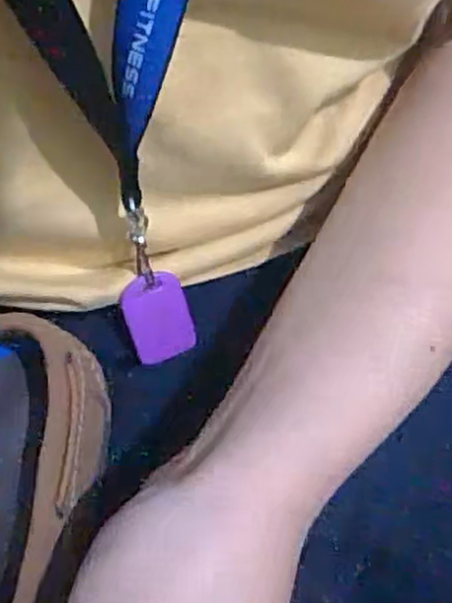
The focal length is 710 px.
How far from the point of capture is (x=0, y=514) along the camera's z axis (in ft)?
0.94

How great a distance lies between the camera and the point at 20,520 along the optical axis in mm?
288

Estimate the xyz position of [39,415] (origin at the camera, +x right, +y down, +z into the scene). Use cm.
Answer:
(-8.0, 4.9, 29.8)

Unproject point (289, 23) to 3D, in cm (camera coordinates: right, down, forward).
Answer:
(2.1, -9.7, 24.8)

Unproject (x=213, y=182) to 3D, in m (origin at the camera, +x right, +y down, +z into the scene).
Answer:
(-0.006, -0.051, 0.303)

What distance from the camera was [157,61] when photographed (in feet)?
0.70

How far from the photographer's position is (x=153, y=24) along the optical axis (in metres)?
0.21

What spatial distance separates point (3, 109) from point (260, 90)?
0.318 ft

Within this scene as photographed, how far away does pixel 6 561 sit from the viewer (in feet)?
0.93

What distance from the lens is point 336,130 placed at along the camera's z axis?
32.1cm

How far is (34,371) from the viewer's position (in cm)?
30.1

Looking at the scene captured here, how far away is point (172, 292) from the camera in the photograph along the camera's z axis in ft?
1.03

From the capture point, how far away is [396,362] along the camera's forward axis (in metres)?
0.24
